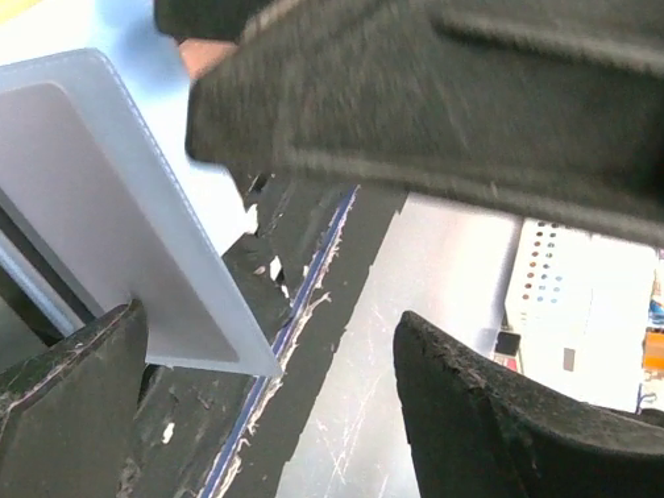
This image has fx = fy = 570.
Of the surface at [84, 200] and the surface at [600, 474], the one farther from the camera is the surface at [84, 200].
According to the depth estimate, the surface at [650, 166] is 3.6 inches from the camera.
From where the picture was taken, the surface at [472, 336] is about 24.4 inches away.
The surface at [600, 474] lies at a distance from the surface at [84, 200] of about 4.1 inches.
